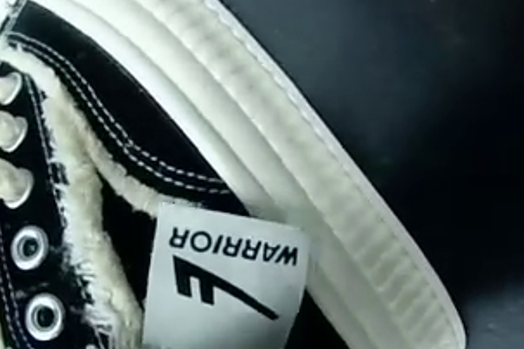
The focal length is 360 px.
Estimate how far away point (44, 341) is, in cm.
7.8
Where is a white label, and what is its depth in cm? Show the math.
Location: (227, 275)
Edges: (149, 279), (300, 301)
Apparent size = sqrt((300 - 149)^2 + (301 - 279)^2) = 153 px
Real size ≈ 3.3 cm
Distance from the camera = focal length * real size / apparent size = 360 * 3.3 / 153 = 7.8 cm
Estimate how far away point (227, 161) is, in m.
0.087
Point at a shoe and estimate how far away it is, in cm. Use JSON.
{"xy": [127, 99], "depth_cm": 8.9}
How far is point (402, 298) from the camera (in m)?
0.083
